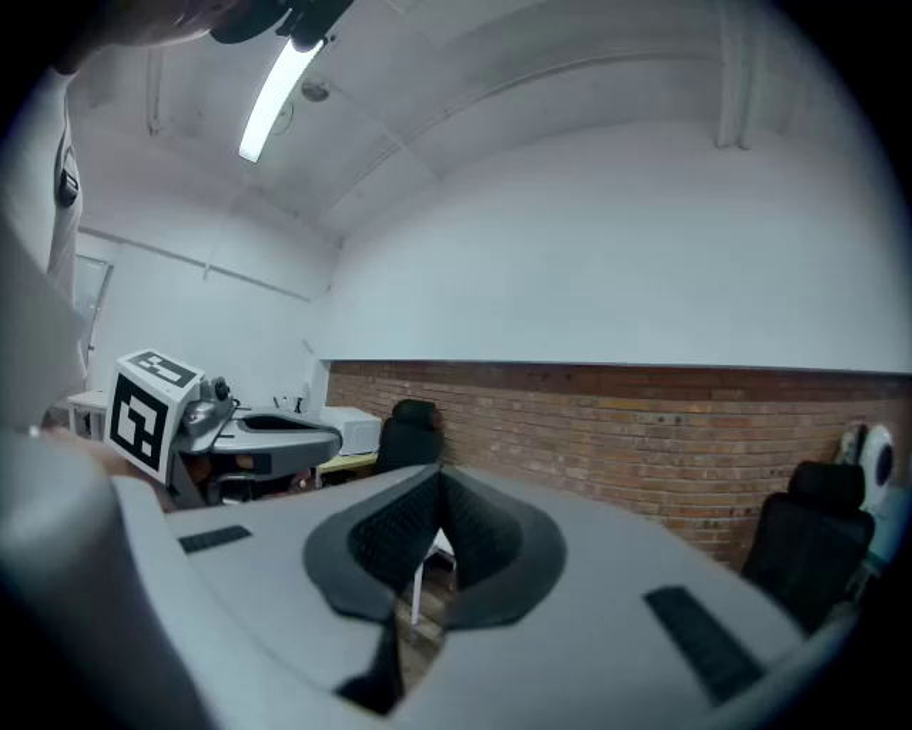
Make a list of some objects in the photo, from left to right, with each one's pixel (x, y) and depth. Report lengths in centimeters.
1. white printer: [359, 431], 128.9 cm
2. black office chair: [409, 437], 127.3 cm

